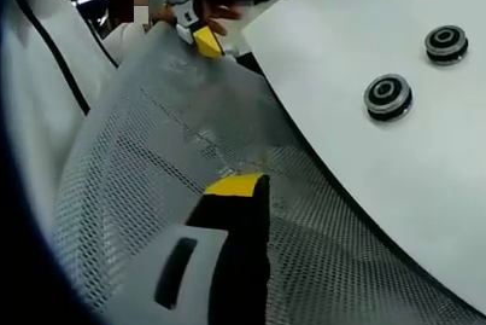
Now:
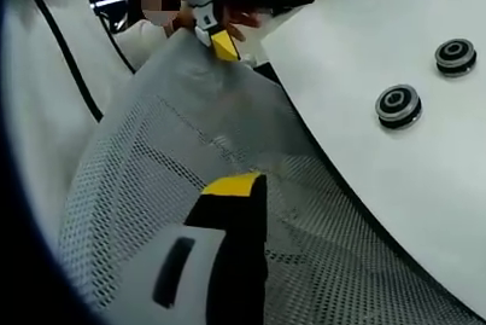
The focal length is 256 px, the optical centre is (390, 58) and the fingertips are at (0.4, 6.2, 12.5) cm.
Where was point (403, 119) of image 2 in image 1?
[394, 111]
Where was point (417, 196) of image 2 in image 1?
[411, 190]
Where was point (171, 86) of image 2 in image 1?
[154, 80]
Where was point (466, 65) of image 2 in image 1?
[457, 53]
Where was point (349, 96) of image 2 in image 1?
[336, 86]
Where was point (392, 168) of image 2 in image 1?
[383, 162]
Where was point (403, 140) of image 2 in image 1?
[393, 132]
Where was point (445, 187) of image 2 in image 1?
[439, 181]
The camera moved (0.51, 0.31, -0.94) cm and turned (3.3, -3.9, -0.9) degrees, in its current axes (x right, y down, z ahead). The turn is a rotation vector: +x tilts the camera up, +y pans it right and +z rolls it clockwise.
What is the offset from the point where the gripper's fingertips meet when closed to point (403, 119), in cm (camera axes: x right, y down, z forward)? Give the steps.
In image 1: (394, 111)
Lens distortion: small
Without the rotation = (394, 111) rotated by (-3.3, 3.9, 0.9) degrees = (411, 127)
Disparity in x = 411 - 403 = 8 px, too small to triangulate
Depth ≈ 22.2 cm
Right of the camera = (x - centre x) * depth / focal length = (403 - 390) * 22.2 / 256 = 1.1 cm
Down from the camera = (y - centre y) * depth / focal length = (119 - 58) * 22.2 / 256 = 5.3 cm
From the fingertips = (right, down, depth) - fingertips = (1.1, 5.3, 22.2) - (0.4, 6.2, 12.5) = (0.7, -0.9, 9.7) cm
Between the fingers? no
